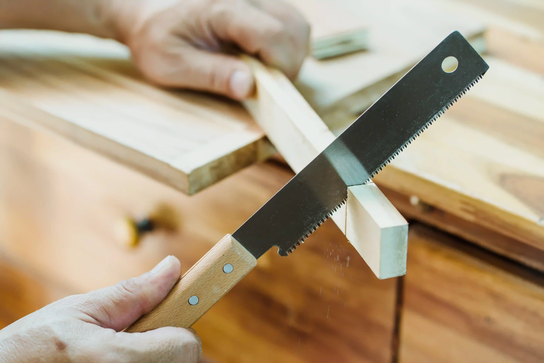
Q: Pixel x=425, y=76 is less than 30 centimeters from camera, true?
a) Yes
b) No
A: b
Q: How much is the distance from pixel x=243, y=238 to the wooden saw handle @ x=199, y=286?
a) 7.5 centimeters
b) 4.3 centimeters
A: b
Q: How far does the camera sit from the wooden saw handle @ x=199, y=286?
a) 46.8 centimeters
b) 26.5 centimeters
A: a
